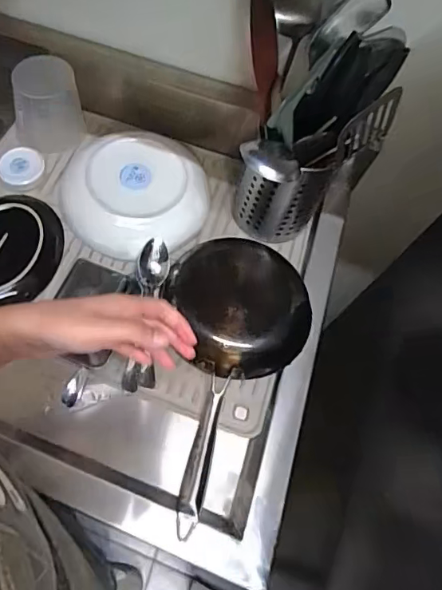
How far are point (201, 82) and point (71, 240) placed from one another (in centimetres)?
31.1

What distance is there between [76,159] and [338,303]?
19.66 inches

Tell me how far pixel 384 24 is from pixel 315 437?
541 mm

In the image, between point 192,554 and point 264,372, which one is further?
point 264,372

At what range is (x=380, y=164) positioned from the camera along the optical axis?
75.5 centimetres

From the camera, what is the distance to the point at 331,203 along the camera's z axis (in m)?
0.821

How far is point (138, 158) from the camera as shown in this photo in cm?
71.6

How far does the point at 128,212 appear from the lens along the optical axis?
0.683 meters

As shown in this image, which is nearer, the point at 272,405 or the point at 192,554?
the point at 192,554

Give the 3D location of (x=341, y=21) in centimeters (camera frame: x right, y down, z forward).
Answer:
(13.6, -32.9, 57.0)

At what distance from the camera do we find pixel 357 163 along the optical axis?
75.9 centimetres

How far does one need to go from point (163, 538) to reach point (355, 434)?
28.9cm

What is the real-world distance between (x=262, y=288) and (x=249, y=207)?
121mm

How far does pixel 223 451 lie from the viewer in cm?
63.4

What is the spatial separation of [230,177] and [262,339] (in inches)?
12.39

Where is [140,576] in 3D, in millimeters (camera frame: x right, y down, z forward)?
(-217, 663, 1285)

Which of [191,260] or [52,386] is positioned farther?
[191,260]

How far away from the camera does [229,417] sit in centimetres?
64.7

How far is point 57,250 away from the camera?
0.772 m

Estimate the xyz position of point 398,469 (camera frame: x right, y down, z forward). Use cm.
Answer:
(20.6, 20.1, 68.2)

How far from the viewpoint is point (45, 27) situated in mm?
723
